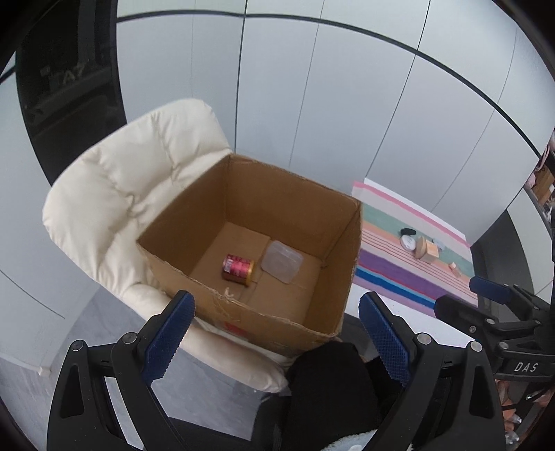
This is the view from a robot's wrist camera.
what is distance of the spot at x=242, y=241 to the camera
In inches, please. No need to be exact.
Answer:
The estimated depth of the spot at x=242, y=241 from the camera is 21 inches.
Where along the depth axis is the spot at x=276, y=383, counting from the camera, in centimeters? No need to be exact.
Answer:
In this image, the depth of the spot at x=276, y=383 is roughly 28 centimeters.
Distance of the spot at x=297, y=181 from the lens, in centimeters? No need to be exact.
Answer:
The spot at x=297, y=181 has a depth from the camera of 41 centimeters.
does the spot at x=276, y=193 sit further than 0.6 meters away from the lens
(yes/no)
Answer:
No
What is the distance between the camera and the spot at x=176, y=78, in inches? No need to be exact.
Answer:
Relative to the camera, the spot at x=176, y=78 sits at a depth of 26 inches.
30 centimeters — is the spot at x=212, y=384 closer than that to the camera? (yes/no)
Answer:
No
